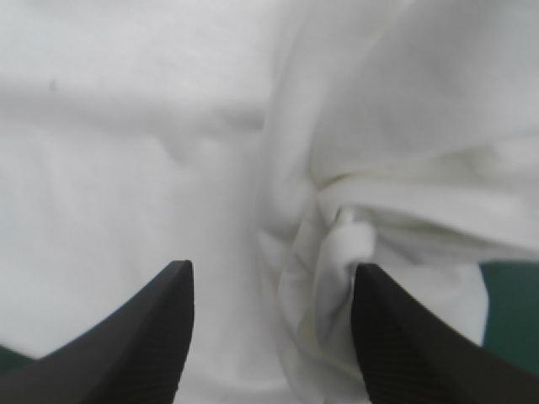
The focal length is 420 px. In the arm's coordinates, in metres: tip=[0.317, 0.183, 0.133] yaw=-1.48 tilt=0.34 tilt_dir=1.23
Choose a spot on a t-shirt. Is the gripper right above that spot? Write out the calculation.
T-shirt: at (126, 168)
Going straight down, the gripper lands at: (306, 240)
Offset right in the picture ≈ -0.079 m
Offset up in the picture ≈ 0.024 m
Picture right, in the arm's axes = (cos(yaw), sin(yaw)) = (cos(-1.48), sin(-1.48)) = (0.091, -0.996)
Picture up, in the arm's axes = (-sin(yaw), cos(yaw)) = (0.996, 0.091)
Move = offset right × picture right + offset up × picture up = -0.079 × (0.091, -0.996) + 0.024 × (0.996, 0.091) = (0.017, 0.081) m
Goal = tip + move = (0.317, 0.183) + (0.017, 0.081) = (0.334, 0.264) m
Distance to move = √(0.017² + 0.081²) = 0.083 m
Lined up (within 0.02 m)? 0.083 ≥ 0.02, so no
